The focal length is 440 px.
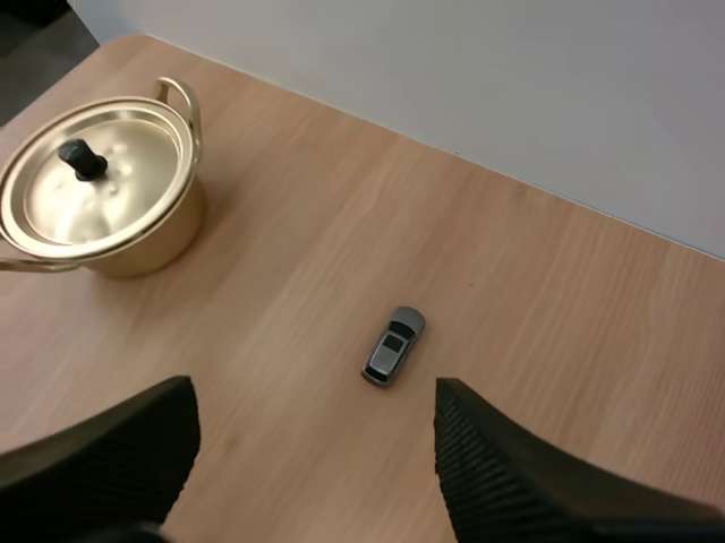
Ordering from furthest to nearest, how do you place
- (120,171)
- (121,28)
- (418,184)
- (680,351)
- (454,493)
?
(121,28)
(418,184)
(120,171)
(680,351)
(454,493)

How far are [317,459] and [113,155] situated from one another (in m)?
0.30

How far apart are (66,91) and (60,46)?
1730 millimetres

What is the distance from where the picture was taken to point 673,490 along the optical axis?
288mm

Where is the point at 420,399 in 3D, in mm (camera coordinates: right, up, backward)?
(42, -93, -330)

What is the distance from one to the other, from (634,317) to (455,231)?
0.518 feet

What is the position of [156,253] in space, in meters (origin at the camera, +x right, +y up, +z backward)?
(-0.183, 0.019, -0.383)

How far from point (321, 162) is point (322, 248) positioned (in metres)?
0.10

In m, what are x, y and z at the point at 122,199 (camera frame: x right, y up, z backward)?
(-0.193, 0.061, -0.348)

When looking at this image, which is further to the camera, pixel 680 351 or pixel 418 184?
pixel 418 184

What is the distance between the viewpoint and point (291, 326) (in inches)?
14.40

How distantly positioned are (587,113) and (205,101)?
397mm

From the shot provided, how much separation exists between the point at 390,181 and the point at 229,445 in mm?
269

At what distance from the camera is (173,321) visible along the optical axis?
14.87 inches

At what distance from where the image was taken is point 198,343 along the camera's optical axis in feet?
1.20

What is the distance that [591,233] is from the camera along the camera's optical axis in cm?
37.8

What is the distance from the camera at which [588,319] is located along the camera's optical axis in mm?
345

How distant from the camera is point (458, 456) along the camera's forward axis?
0.10 m

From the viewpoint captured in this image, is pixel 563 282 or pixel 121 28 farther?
pixel 121 28

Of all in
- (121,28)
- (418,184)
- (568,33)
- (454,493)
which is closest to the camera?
(454,493)

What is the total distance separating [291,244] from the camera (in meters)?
0.40

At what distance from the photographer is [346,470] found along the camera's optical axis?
0.31m

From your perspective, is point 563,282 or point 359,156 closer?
point 563,282
